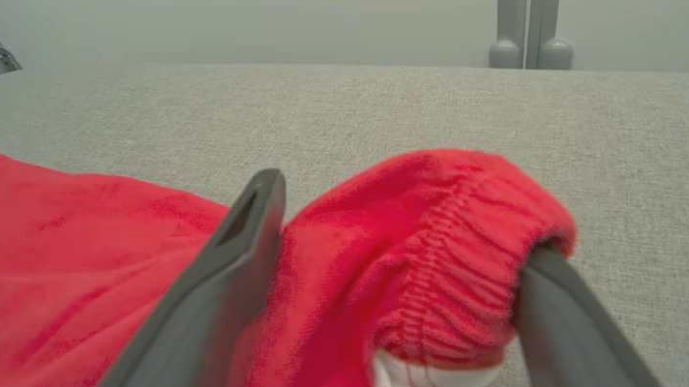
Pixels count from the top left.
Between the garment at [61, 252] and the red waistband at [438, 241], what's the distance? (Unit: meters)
0.242

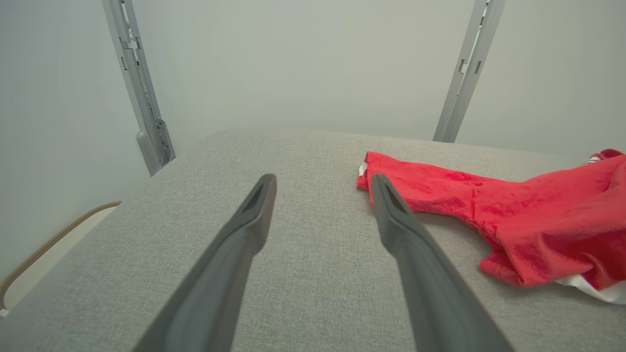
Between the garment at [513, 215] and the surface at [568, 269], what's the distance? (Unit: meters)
0.068

